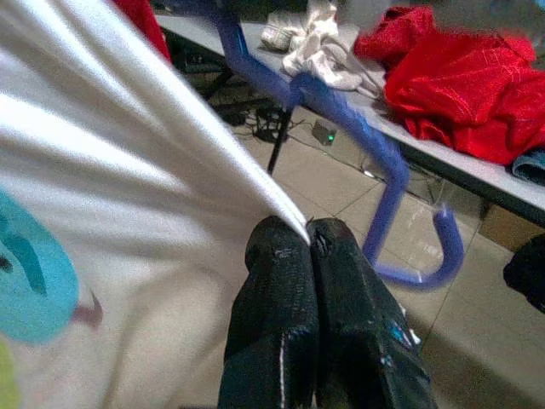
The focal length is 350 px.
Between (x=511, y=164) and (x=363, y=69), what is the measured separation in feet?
0.975

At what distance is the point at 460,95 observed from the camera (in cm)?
50.3

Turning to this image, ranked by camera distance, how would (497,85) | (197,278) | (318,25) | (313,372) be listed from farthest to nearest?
1. (318,25)
2. (497,85)
3. (197,278)
4. (313,372)

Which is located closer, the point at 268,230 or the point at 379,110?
the point at 268,230

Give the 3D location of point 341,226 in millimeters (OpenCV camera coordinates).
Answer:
(15, 5, 82)

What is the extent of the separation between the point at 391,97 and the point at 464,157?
0.145 meters

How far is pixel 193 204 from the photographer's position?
0.099 metres

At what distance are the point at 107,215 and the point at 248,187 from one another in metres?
0.054

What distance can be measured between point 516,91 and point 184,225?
1.877 feet

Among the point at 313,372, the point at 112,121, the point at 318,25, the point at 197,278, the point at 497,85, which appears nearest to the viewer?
the point at 313,372

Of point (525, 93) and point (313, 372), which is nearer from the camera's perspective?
point (313, 372)

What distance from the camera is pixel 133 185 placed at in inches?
3.84

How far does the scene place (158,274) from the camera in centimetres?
12.4

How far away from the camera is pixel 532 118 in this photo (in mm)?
484

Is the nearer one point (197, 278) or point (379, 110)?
point (197, 278)

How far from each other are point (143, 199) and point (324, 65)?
24.84 inches

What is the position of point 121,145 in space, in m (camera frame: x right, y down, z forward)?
(-0.040, -0.016, 0.088)

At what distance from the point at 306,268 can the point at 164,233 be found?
6.0 centimetres

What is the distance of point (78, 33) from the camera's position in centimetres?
7.2

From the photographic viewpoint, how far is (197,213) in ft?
0.334

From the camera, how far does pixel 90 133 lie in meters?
0.087

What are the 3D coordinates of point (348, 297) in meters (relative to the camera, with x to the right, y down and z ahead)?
(0.013, 0.017, 0.063)

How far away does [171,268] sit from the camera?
0.121m
